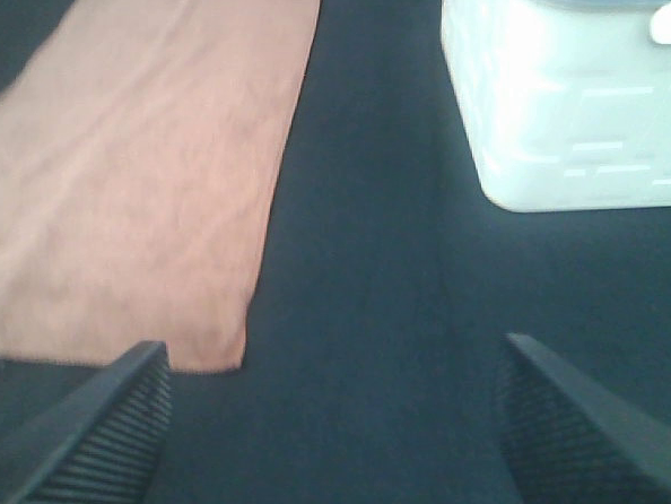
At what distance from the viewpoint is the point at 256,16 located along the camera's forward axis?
660 millimetres

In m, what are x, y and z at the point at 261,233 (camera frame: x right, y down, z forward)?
(-0.059, -0.015, 0.452)

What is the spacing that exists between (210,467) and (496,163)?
0.951 ft

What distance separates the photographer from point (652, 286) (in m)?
0.413

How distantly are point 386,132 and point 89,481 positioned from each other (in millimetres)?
476

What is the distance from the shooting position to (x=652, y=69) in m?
0.341

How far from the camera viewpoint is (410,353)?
38.5 cm

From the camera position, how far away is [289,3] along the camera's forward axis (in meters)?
0.678

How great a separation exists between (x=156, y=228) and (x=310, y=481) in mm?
234

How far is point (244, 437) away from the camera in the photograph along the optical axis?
351 millimetres

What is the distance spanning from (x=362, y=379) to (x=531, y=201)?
19.6 cm

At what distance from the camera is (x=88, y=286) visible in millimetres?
421

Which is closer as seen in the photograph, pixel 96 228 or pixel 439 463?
pixel 439 463

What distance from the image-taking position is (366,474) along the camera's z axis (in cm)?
33.8

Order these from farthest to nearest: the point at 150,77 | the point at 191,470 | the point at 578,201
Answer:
1. the point at 150,77
2. the point at 578,201
3. the point at 191,470

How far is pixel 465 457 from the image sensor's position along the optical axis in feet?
1.124

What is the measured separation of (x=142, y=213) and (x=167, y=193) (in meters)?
0.027

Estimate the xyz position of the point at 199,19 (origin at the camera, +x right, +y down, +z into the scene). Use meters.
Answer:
(-0.160, -0.272, 0.656)

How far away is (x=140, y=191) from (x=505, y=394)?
0.426 metres

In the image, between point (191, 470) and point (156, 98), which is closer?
point (191, 470)

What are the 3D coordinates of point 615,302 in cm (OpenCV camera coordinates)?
(19.7, 3.5, 40.6)

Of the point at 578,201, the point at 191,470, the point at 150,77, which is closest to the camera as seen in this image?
the point at 191,470
